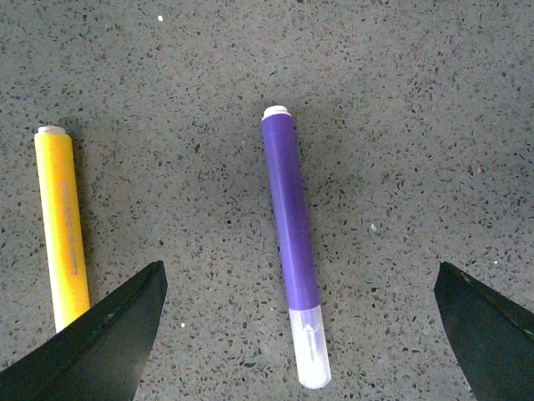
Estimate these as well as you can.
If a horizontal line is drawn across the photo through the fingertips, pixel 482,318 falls below it.
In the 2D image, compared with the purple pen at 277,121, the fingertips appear lower.
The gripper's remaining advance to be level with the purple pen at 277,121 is 7.9 centimetres.
